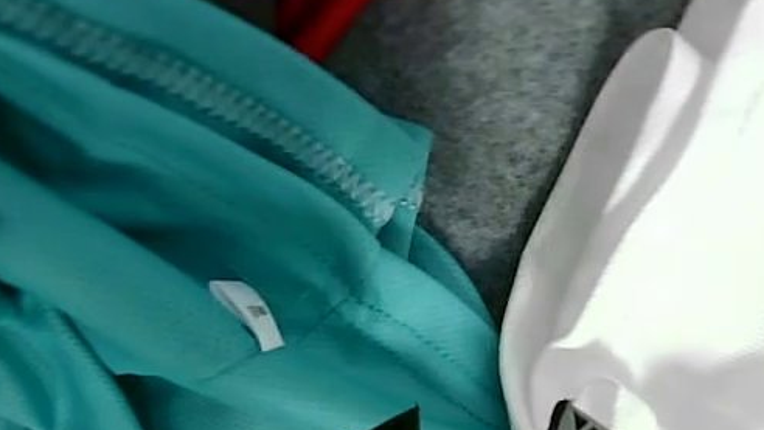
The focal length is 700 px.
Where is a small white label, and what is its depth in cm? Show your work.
Location: (235, 295)
Edges: (224, 281), (282, 346)
Apparent size = sqrt((282 - 224)^2 + (346 - 281)^2) = 87 px
Actual size: about 1.7 cm
Depth = focal length * actual size / apparent size = 700 * 1.7 / 87 = 13.7 cm
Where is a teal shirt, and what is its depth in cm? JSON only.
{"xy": [156, 154], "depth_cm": 12.6}
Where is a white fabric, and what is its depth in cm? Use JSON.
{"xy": [739, 239], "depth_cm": 15.7}
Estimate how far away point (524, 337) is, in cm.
15.6
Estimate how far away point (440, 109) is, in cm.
15.6
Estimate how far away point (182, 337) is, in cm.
13.0
